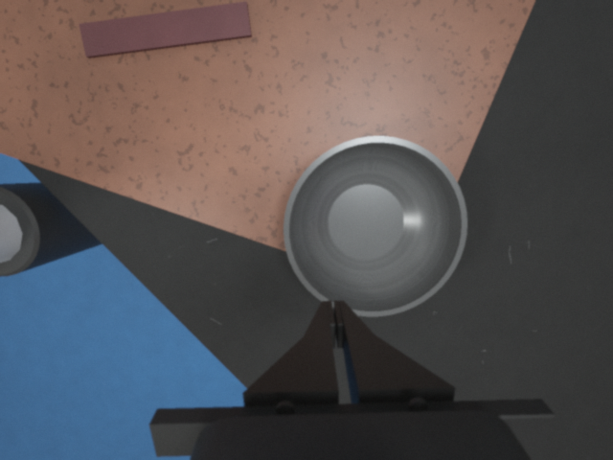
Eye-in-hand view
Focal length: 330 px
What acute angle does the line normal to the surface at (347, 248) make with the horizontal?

Approx. 88°

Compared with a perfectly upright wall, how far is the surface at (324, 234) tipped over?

Approx. 63°

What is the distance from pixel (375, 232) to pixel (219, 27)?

Approx. 23.5 cm

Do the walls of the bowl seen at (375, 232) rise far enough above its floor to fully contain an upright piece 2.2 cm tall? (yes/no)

Yes

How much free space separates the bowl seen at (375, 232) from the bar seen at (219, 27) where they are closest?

Approx. 12.8 cm

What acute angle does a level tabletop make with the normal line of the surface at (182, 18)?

Approx. 90°

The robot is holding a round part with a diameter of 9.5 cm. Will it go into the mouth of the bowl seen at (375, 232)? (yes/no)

Yes

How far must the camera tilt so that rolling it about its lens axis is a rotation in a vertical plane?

Approx. 80°

